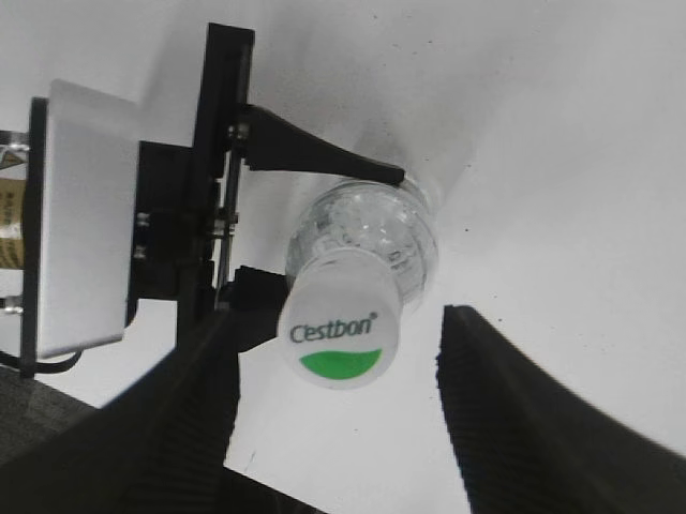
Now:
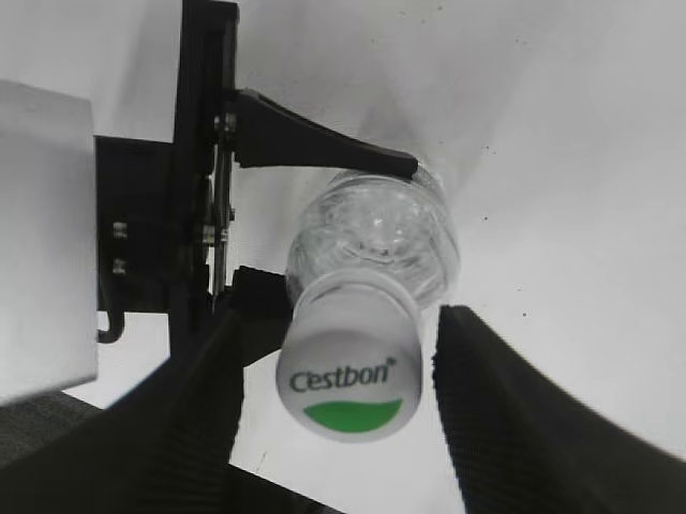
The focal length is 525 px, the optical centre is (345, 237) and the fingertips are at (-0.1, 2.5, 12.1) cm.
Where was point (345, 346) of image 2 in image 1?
[336, 303]
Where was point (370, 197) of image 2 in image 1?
[361, 199]
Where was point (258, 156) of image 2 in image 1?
[266, 161]
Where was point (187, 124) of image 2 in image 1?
[204, 132]
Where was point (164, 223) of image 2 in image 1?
[181, 215]
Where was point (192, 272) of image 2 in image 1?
[201, 263]
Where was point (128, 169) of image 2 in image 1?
[153, 168]
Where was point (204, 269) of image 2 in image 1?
[209, 264]
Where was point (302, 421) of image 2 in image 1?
[298, 370]
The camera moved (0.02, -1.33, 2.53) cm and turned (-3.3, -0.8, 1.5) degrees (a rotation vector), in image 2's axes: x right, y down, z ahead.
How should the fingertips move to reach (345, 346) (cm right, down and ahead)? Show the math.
In image 1: (336, 303)
Lens distortion: small
With the camera's turn undone = (336, 303) rotated by (3.3, 0.8, -1.5) degrees = (345, 273)
Shift in y = 273 - 346 = -73 px
Pixels from centre = 273 - 237 = 36 px
Depth = (focal length * move down - pixels from centre * move ahead) / shift = (525 * (-1.33) - 36 * 2.53) / (-73) = (-698.25 - 91.08) / (-73) = -789.33 / (-73) = 10.8 cm
Right of the camera = (x - centre x) * depth / focal length = (345 - 345) * 10.8 / 525 = 0.0 cm
Down from the camera = (y - centre y) * depth / focal length = (346 - 237) * 10.8 / 525 = 2.2 cm
From the fingertips = (right, down, depth) - fingertips = (0.0, 2.2, 10.8) - (-0.1, 2.5, 12.1) = (0.1, -0.3, -1.3) cm
Would the fingertips close on that exact spot? yes
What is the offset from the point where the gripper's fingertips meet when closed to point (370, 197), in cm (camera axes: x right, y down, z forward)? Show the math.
In image 1: (361, 199)
Lens distortion: small
With the camera's turn undone = (361, 199) rotated by (3.3, 0.8, -1.5) degrees = (367, 168)
Shift in y = 168 - 197 = -29 px
Pixels from centre = 168 - 237 = -69 px
Depth = (focal length * move down - pixels from centre * move ahead) / shift = (525 * (-1.33) - (-69) * 2.53) / (-29) = (-698.25 - (-174.57)) / (-29) = -523.68 / (-29) = 18.1 cm
Right of the camera = (x - centre x) * depth / focal length = (370 - 345) * 18.1 / 525 = 0.9 cm
Down from the camera = (y - centre y) * depth / focal length = (197 - 237) * 18.1 / 525 = -1.4 cm
From the fingertips = (right, down, depth) - fingertips = (0.9, -1.4, 18.1) - (-0.1, 2.5, 12.1) = (1.0, -3.9, 6.0) cm
Would the fingertips close on that exact spot? no
